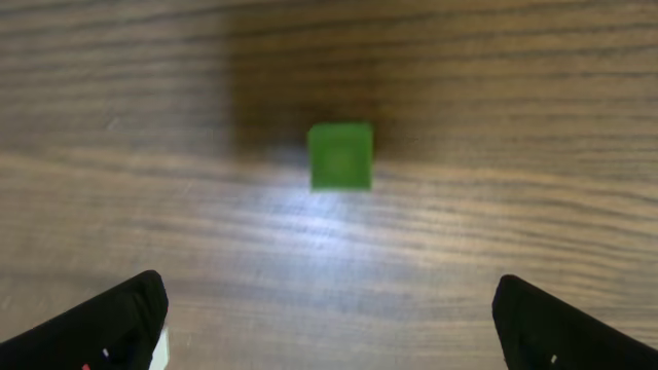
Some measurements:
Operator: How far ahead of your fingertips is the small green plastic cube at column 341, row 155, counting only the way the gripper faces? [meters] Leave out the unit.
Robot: 0.060
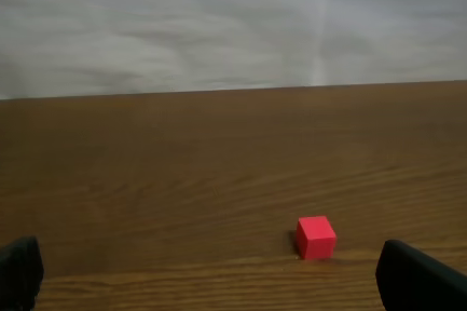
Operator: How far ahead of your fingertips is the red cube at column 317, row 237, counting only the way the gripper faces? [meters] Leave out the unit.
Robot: 0.163
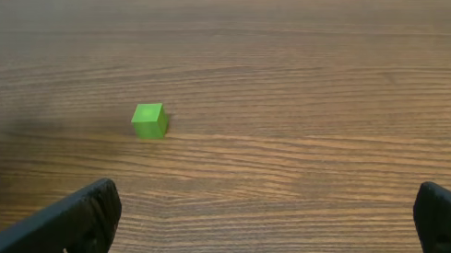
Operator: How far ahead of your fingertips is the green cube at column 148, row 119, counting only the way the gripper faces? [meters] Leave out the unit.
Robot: 0.190
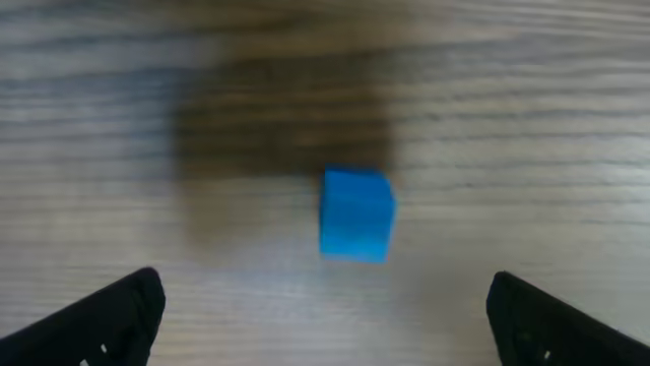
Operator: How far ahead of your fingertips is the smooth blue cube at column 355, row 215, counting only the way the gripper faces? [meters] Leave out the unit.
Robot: 0.032
